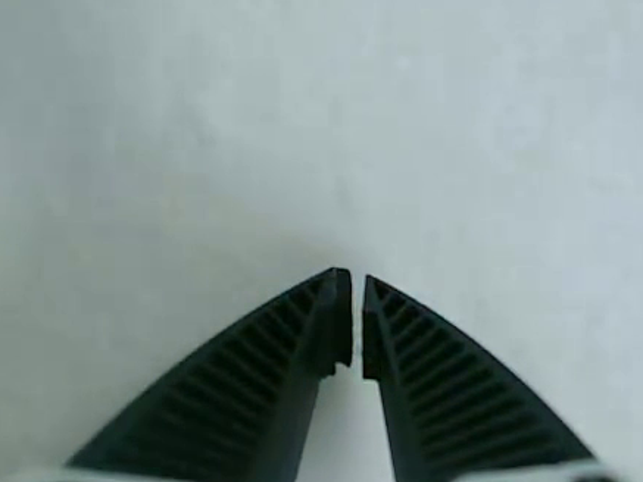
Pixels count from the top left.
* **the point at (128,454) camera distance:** 9.1 centimetres
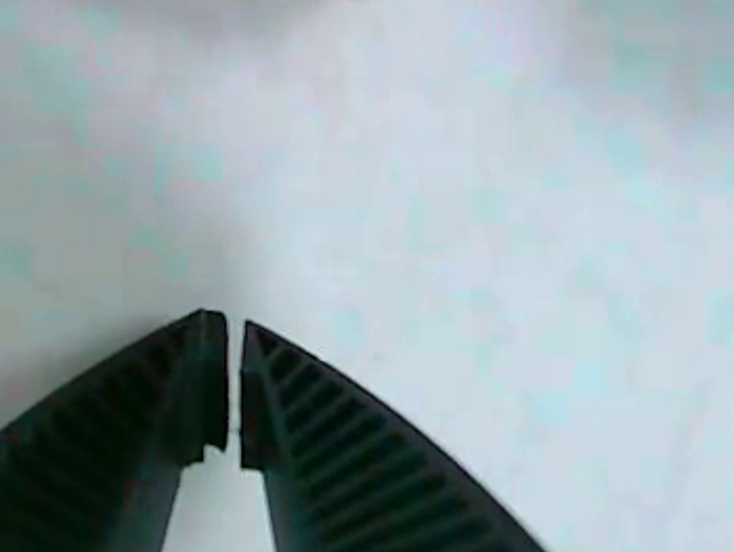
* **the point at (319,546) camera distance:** 9.1 centimetres
